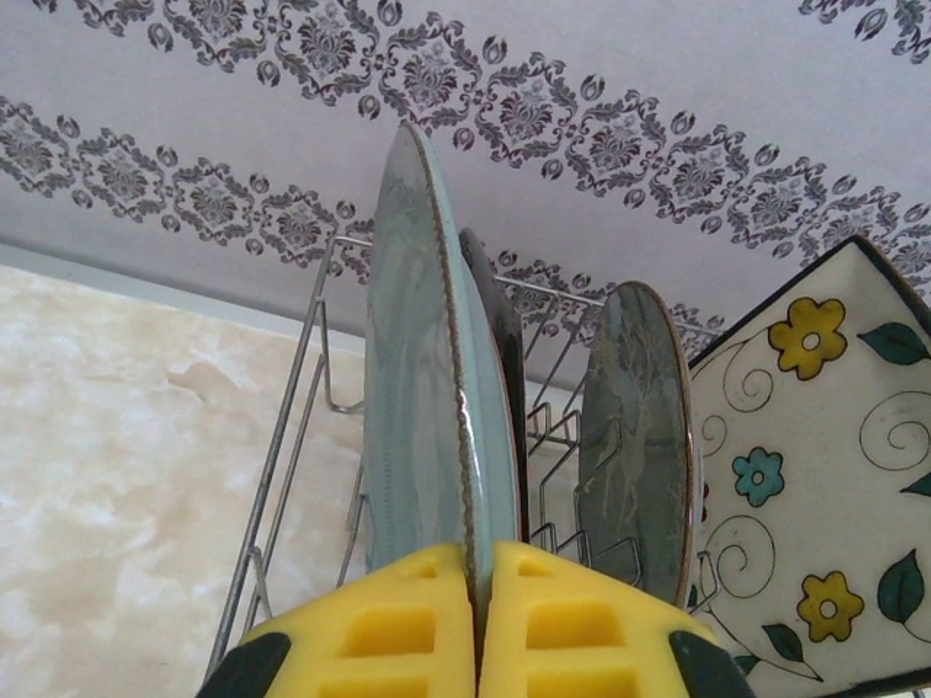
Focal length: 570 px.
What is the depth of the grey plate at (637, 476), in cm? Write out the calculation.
Physical size: about 15.6 cm
Edges: (638, 282), (638, 576)
Size in the image = 576 - 282 = 294 px
Depth = focal length * physical size / size in the image = 570 * 15.6 / 294 = 30.2 cm
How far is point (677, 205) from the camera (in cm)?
38.0
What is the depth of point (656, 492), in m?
0.295
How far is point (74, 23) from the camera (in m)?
0.313
